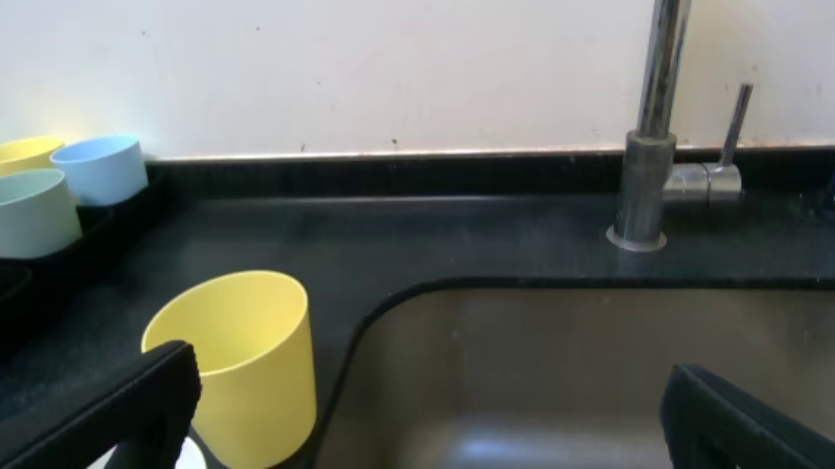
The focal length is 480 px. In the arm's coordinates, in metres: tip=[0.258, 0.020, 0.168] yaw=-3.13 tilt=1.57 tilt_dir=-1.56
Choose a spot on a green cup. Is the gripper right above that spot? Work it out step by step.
Green cup: pixel (19, 213)
Spot straight below the gripper: below the image
Error right in the image ~ -0.337 m
Error up in the image ~ 0.251 m
Image right, in the arm's axes = (cos(yaw), sin(yaw)) = (cos(-3.13), sin(-3.13)) = (-1.000, -0.012)
Image up, in the arm's axes = (-sin(yaw), cos(yaw)) = (0.012, -1.000)
Move = error right * image right + error up * image up = -0.337 * (-1.000, -0.012) + 0.251 * (0.012, -1.000) = (0.340, -0.247) m
Goal = tip + move = (0.258, 0.020) + (0.340, -0.247) = (0.598, -0.227) m
Length of the move = sqrt(0.340**2 + (-0.247)**2) = 0.420 m
Lined up (within 0.02 m)? 0.420 >= 0.02, so no
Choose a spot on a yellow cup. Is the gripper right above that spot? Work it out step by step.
Yellow cup: pixel (238, 315)
Spot straight below the gripper: below the image
Error right in the image ~ -0.121 m
Error up in the image ~ 0.137 m
Image right, in the arm's axes = (cos(yaw), sin(yaw)) = (cos(-3.13), sin(-3.13)) = (-1.000, -0.012)
Image up, in the arm's axes = (-sin(yaw), cos(yaw)) = (0.012, -1.000)
Move = error right * image right + error up * image up = -0.121 * (-1.000, -0.012) + 0.137 * (0.012, -1.000) = (0.123, -0.136) m
Goal = tip + move = (0.258, 0.020) + (0.123, -0.136) = (0.381, -0.116) m
Length of the move = sqrt(0.123**2 + (-0.136)**2) = 0.183 m
Lined up (within 0.02 m)? 0.183 >= 0.02, so no
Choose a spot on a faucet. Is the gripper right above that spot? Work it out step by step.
Faucet: pixel (658, 182)
Spot straight below the gripper: below the image
Error right in the image ~ 0.164 m
Error up in the image ~ 0.275 m
Image right, in the arm's axes = (cos(yaw), sin(yaw)) = (cos(-3.13), sin(-3.13)) = (-1.000, -0.012)
Image up, in the arm's axes = (-sin(yaw), cos(yaw)) = (0.012, -1.000)
Move = error right * image right + error up * image up = 0.164 * (-1.000, -0.012) + 0.275 * (0.012, -1.000) = (-0.161, -0.277) m
Goal = tip + move = (0.258, 0.020) + (-0.161, -0.277) = (0.097, -0.257) m
Length of the move = sqrt((-0.161)**2 + (-0.277)**2) = 0.320 m
Lined up (within 0.02 m)? 0.320 >= 0.02, so no
